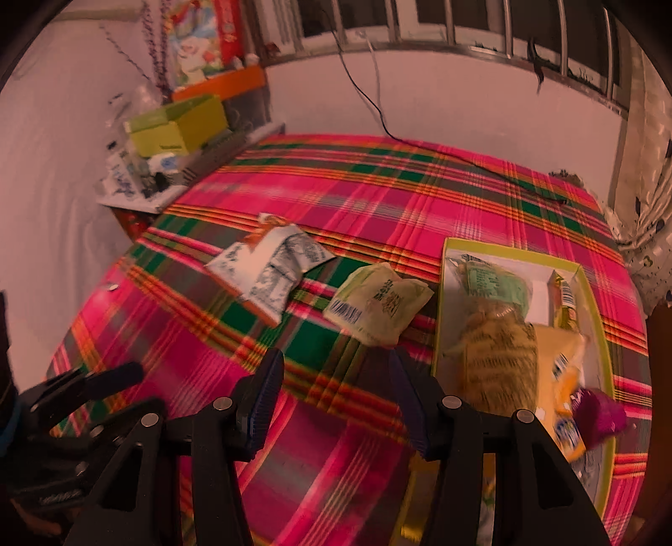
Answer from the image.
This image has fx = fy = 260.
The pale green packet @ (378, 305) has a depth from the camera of 19 cm.
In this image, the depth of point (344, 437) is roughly 15 cm.
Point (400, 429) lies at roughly 15 cm from the camera.
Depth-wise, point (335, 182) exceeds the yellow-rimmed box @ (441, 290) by 18 cm.
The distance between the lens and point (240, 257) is 21 cm.
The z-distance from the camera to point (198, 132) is 45 cm.
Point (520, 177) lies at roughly 33 cm from the camera.
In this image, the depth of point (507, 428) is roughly 6 cm.
